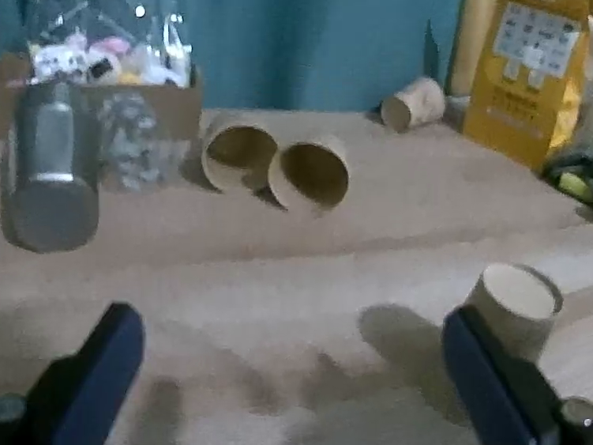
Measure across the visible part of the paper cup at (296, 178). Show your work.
Physical size ≈ 7.5 cm
Edge pixels: (268, 185), (347, 168)
Size in pixels = √((347 - 268)² + (185 - 168)²) = 81 px
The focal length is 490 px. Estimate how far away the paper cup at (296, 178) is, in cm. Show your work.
Depth = focal length × physical size / size in pixels = 490 × 7.5 / 81 = 45.4 cm
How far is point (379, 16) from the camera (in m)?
0.675
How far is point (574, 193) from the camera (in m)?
0.561
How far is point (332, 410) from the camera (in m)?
0.257
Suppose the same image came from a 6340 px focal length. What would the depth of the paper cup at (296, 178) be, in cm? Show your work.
Depth = focal length × physical size / size in pixels = 6340 × 7.5 / 81 = 587.0 cm
